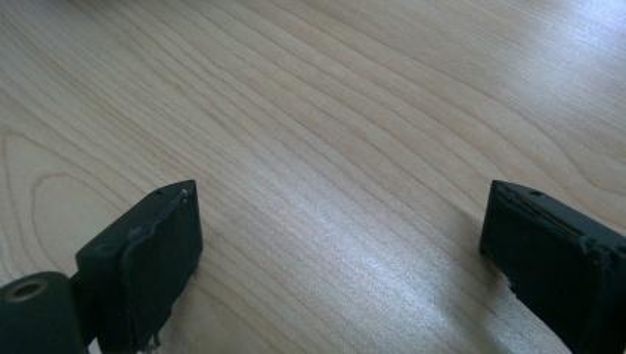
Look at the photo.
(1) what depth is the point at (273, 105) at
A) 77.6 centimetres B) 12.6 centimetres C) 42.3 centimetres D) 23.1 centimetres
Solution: B)
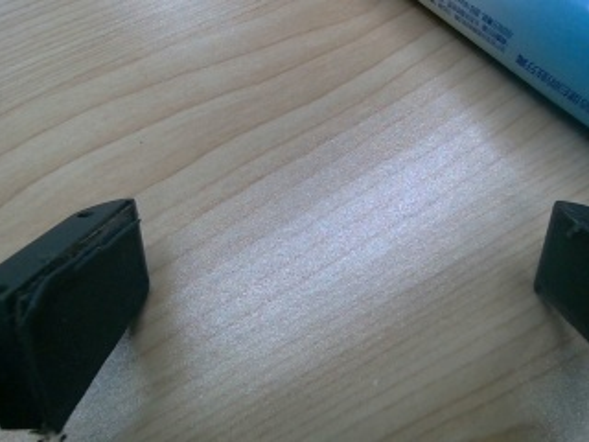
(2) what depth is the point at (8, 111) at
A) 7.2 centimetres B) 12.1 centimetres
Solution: B)
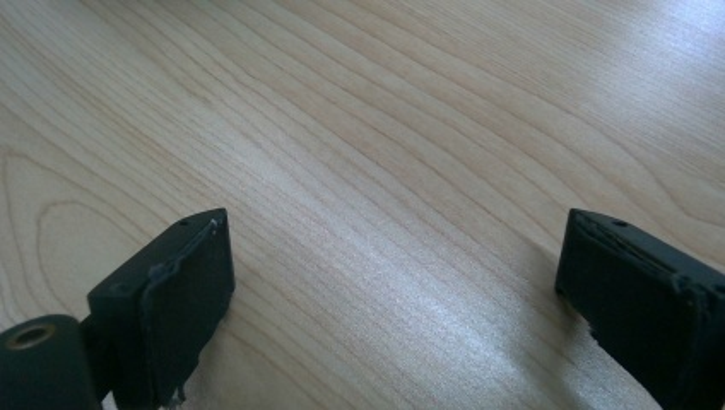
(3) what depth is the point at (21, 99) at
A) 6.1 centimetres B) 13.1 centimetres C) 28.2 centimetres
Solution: B)
